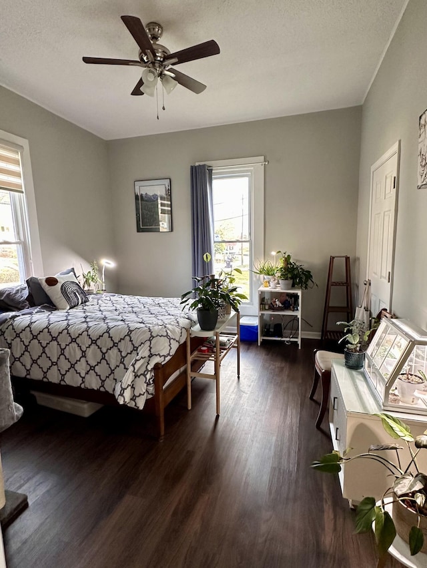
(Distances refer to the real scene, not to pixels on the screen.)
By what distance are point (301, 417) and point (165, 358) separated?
1190 millimetres

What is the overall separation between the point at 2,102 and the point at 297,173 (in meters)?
3.44

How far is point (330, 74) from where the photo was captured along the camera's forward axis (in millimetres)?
2963

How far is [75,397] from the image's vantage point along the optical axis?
2410 millimetres

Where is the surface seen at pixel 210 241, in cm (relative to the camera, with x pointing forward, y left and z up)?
(436, 4, 62)

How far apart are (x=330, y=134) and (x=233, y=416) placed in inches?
140

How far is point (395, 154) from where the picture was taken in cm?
227

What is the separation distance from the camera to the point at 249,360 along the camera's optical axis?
3.50 metres

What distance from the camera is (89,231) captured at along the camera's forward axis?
4355 mm

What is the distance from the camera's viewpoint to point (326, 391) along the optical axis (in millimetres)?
2143

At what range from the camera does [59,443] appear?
6.91ft

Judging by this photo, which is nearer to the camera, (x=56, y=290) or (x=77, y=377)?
(x=77, y=377)

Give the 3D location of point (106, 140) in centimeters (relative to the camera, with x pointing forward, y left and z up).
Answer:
(471, 169, 227)

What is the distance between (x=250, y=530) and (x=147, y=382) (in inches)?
39.9

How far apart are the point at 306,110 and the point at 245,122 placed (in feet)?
2.67

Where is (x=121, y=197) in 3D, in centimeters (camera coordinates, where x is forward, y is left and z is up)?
(481, 148, 140)

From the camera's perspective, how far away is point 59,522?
59.6 inches

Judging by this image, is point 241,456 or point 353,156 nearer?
point 241,456

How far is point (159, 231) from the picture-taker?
4680mm

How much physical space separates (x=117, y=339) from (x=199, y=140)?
334 centimetres

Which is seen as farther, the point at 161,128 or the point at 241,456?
the point at 161,128

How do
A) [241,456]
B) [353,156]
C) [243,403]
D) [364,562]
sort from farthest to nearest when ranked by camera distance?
[353,156] > [243,403] > [241,456] > [364,562]

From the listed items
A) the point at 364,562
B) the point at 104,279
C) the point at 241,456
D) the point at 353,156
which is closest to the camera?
the point at 364,562
